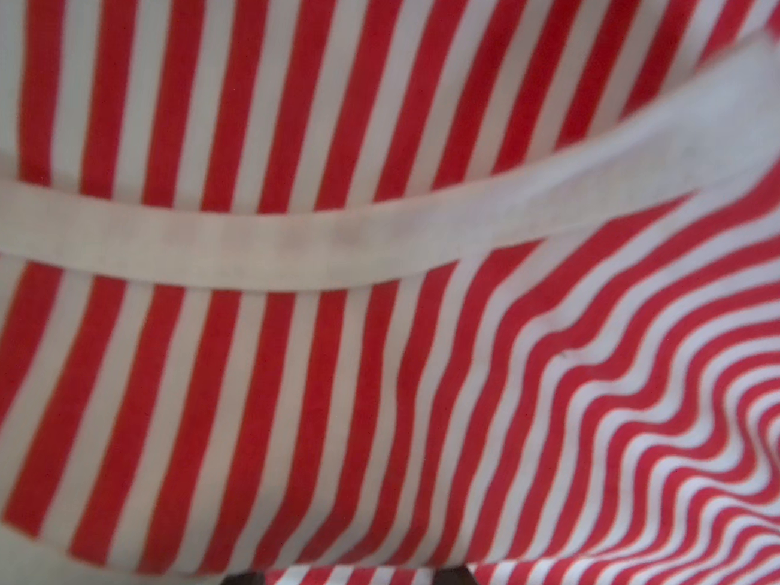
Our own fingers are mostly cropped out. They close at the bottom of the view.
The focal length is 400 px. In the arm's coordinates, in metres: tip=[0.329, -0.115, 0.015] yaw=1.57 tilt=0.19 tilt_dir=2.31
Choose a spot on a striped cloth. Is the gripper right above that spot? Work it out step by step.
Striped cloth: at (621, 415)
Going straight down, the gripper lands at: (342, 555)
Offset right in the image: about 0.072 m
Offset up in the image: about 0.031 m
Image right, in the arm's axes = (cos(yaw), sin(yaw)) = (cos(1.57), sin(1.57)) = (0.001, 1.000)
Image up, in the arm's axes = (-sin(yaw), cos(yaw)) = (-1.000, 0.001)
Move = offset right * image right + offset up * image up = 0.072 * (0.001, 1.000) + 0.031 * (-1.000, 0.001) = (-0.031, 0.072) m
New position = tip + move = (0.329, -0.115) + (-0.031, 0.072) = (0.298, -0.043) m
Length of the move = sqrt((-0.031)^2 + 0.072^2) = 0.078 m
Lined up (within 0.02 m)? 0.078 >= 0.02, so no
